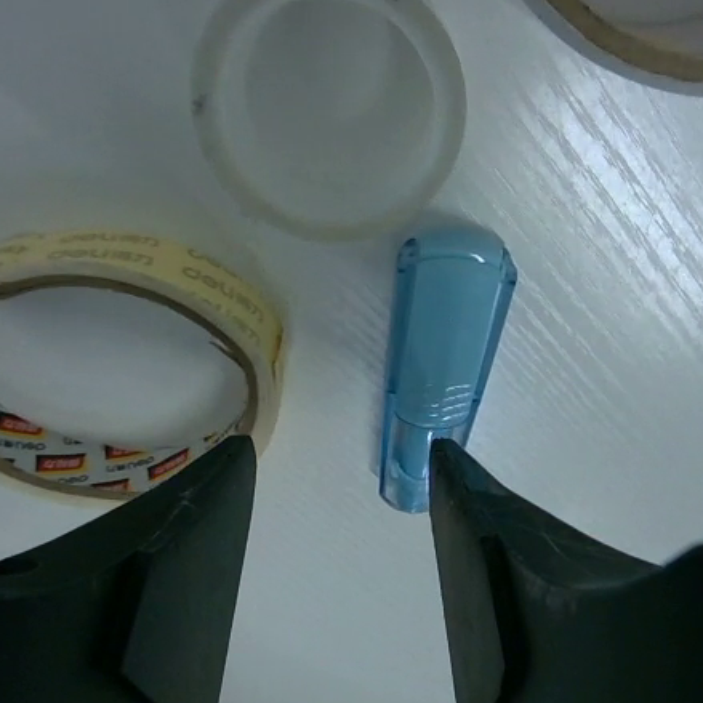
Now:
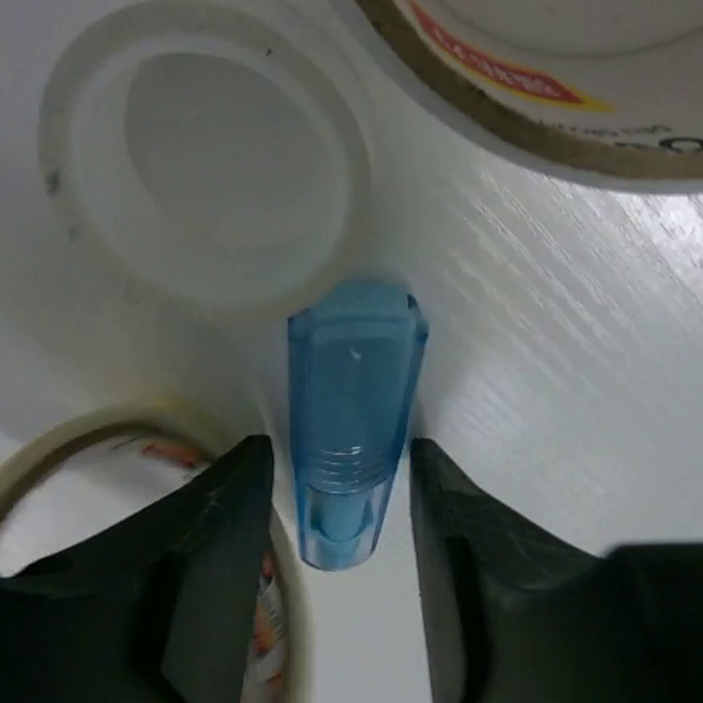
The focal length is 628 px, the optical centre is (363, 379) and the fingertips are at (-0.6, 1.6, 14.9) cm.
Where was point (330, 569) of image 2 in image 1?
[405, 509]
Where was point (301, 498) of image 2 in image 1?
[387, 427]
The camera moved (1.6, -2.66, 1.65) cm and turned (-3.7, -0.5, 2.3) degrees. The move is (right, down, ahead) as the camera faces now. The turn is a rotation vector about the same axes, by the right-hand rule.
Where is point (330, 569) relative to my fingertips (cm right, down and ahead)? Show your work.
Same point in image 1: (405, 509)
Lens distortion: small
Without the rotation = (405, 509) rotated by (3.7, 0.5, -2.3) degrees = (414, 465)
Disparity in y = 465 - 569 = -104 px
Pixels from centre = 465 - 379 = 86 px
Depth = (focal length * move down - pixels from centre * move ahead) / disparity = (628 * (-2.66) - 86 * 1.65) / (-104) = (-1670.48 - 141.9) / (-104) = -1812.38 / (-104) = 17.4 cm
Right of the camera = (x - centre x) * depth / focal length = (330 - 363) * 17.4 / 628 = -0.9 cm
Down from the camera = (y - centre y) * depth / focal length = (569 - 379) * 17.4 / 628 = 5.3 cm
Offset = (right, down, depth) - fingertips = (-0.9, 5.3, 17.4) - (-0.6, 1.6, 14.9) = (-0.3, 3.7, 2.5) cm
Is that point where the fingertips would close? no
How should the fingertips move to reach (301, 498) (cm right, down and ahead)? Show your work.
Same point in image 1: (387, 427)
Lens distortion: small
Without the rotation = (387, 427) rotated by (3.7, 0.5, -2.3) degrees = (394, 385)
Disparity in y = 385 - 498 = -113 px
Pixels from centre = 385 - 379 = 6 px
Depth = (focal length * move down - pixels from centre * move ahead) / disparity = (628 * (-2.66) - 6 * 1.65) / (-113) = (-1670.48 - 9.9) / (-113) = -1680.38 / (-113) = 14.9 cm
Right of the camera = (x - centre x) * depth / focal length = (301 - 363) * 14.9 / 628 = -1.5 cm
Down from the camera = (y - centre y) * depth / focal length = (498 - 379) * 14.9 / 628 = 2.8 cm
Offset = (right, down, depth) - fingertips = (-1.5, 2.8, 14.9) - (-0.6, 1.6, 14.9) = (-0.9, 1.2, 0.0) cm
Is that point where the fingertips would close? yes
